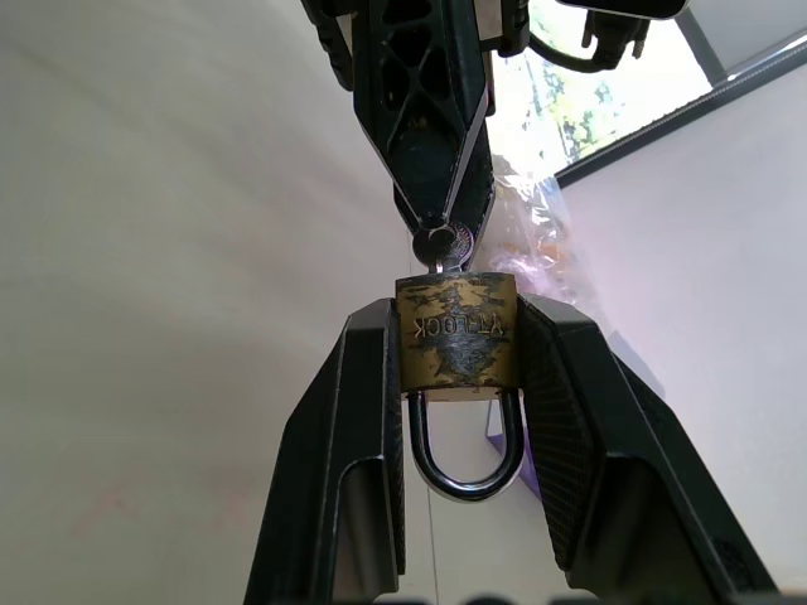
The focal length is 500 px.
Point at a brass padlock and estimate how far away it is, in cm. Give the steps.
Location: (458, 315)
Opposite edges: (456, 272), (458, 400)
Size in pixels = √((458 − 456)² + (400 − 272)²) = 128 px
Real size ≈ 2.4 cm
Distance = focal length × real size / size in pixels = 500 × 2.4 / 128 = 9.4 cm
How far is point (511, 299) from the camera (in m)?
0.095
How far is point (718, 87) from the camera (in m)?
0.719
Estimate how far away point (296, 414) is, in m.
0.067
